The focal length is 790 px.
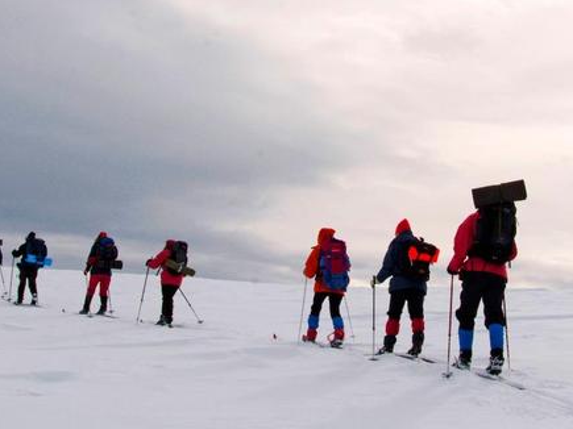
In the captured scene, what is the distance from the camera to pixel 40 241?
19.4 m

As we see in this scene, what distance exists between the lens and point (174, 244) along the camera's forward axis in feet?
50.8

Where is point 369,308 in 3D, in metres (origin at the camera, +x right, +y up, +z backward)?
(2.20, -2.49, -20.80)

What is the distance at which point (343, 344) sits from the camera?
12560 millimetres

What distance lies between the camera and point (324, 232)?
12.8m

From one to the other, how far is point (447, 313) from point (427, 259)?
7.52 metres

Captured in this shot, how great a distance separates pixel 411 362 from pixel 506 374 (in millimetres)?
1307

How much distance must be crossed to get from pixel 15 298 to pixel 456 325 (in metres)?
12.1

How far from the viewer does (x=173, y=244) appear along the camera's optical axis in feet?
50.8

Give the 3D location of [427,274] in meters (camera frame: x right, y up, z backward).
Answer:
(1.98, -0.85, -11.01)

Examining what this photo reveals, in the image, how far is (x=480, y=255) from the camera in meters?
9.25

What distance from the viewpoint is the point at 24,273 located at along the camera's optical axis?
62.5 feet

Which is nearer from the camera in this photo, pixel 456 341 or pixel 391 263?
pixel 391 263

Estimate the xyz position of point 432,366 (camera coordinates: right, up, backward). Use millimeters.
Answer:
(1777, -1848, -9506)

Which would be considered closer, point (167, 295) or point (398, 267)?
point (398, 267)

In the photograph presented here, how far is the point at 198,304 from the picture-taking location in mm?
22149

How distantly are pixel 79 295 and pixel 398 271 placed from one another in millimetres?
14905

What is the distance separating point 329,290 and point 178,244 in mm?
4087

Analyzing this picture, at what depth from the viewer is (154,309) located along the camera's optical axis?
20.6 metres

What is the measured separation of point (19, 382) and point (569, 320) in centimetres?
1153
